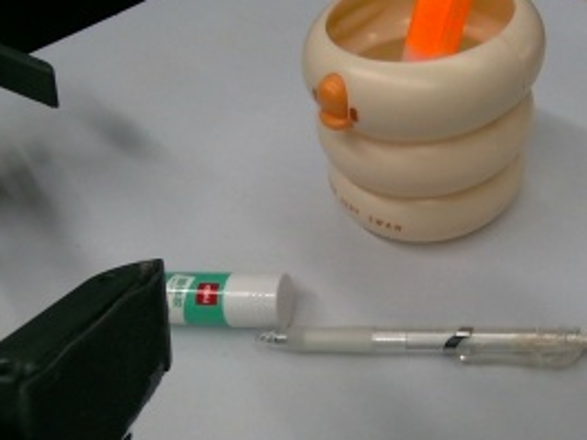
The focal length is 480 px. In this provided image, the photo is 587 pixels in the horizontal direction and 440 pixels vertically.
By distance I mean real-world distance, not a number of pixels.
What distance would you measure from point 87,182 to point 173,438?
0.20 m

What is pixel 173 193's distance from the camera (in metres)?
0.31

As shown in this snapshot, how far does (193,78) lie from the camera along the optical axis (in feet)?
1.33

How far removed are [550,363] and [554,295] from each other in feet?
0.11

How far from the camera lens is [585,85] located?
0.29 metres

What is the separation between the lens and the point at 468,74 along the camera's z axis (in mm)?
164

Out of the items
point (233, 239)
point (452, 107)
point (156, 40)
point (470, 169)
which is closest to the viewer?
point (452, 107)

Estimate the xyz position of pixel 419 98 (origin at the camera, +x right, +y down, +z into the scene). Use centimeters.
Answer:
(4.5, -4.3, 16.9)

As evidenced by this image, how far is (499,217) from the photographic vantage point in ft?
0.78

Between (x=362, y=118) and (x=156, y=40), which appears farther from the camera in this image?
(x=156, y=40)

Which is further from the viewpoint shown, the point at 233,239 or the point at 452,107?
the point at 233,239

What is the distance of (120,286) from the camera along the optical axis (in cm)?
7.1

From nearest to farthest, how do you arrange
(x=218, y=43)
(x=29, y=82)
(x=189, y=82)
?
1. (x=29, y=82)
2. (x=189, y=82)
3. (x=218, y=43)

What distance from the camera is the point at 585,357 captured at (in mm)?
180

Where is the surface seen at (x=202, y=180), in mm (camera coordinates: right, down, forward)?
(-56, -25, 314)

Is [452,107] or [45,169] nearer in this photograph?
[452,107]

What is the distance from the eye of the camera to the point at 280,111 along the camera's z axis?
345 millimetres

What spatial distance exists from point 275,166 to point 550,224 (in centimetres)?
16.3

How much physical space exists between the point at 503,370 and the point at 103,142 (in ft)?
1.03

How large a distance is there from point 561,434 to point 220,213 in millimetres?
206

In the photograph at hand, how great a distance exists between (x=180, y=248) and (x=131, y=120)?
0.15 meters

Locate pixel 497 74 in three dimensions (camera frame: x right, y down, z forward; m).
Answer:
(0.073, -0.053, 0.168)

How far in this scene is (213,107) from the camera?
369mm
